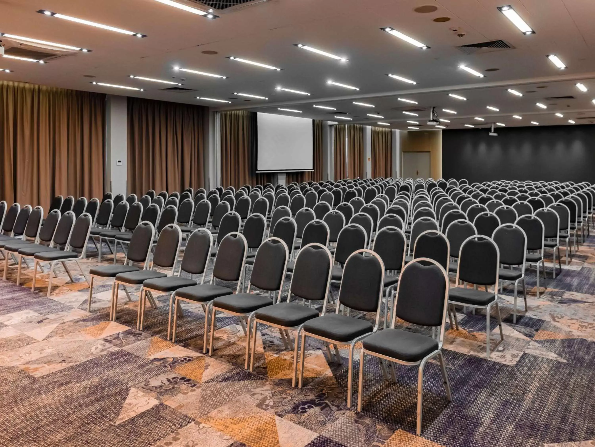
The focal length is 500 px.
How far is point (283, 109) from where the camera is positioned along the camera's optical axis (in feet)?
56.9

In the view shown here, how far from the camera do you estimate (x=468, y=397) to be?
11.6 feet

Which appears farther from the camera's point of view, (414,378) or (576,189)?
(576,189)

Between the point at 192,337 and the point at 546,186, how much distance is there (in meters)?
15.9

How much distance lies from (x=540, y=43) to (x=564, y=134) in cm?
2048

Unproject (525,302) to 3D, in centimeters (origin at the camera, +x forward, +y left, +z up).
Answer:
(568, -261, -90)

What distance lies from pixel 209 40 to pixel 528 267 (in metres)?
6.23

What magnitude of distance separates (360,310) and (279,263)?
3.10 feet

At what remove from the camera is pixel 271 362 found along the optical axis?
4.21 m

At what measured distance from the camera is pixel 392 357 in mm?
3131

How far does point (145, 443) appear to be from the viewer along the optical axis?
2.96 m

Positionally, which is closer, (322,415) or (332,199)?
(322,415)

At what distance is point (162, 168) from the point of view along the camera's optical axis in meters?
15.7

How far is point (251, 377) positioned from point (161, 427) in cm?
91

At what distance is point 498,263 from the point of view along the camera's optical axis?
4652mm

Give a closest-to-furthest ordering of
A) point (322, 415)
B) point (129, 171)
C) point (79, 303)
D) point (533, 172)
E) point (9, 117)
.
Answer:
point (322, 415)
point (79, 303)
point (9, 117)
point (129, 171)
point (533, 172)

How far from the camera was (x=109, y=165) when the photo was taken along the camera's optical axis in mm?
13977

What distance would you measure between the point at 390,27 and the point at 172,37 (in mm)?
3250

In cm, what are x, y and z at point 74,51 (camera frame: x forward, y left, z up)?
(849, 383, 294)

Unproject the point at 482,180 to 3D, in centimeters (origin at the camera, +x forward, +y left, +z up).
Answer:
(2828, -1059, 243)

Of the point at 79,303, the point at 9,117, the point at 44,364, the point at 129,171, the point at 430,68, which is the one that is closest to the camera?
the point at 44,364

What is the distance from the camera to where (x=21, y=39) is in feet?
25.1

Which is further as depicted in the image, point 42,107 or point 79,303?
point 42,107
